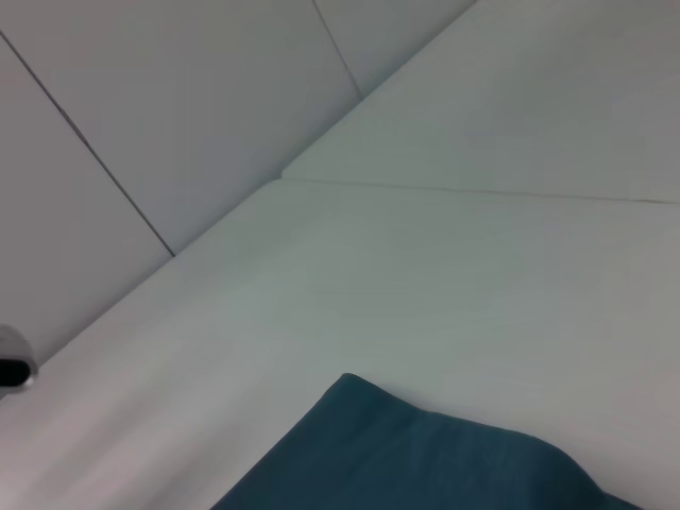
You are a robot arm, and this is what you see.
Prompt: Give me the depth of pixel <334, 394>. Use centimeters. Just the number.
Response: 46

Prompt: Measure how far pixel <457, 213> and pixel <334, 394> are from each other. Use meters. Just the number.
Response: 0.22

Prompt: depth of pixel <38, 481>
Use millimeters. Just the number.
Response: 586

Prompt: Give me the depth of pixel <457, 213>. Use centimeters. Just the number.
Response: 59

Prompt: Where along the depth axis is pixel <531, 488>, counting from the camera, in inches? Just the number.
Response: 13

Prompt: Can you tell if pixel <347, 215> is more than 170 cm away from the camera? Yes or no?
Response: No.

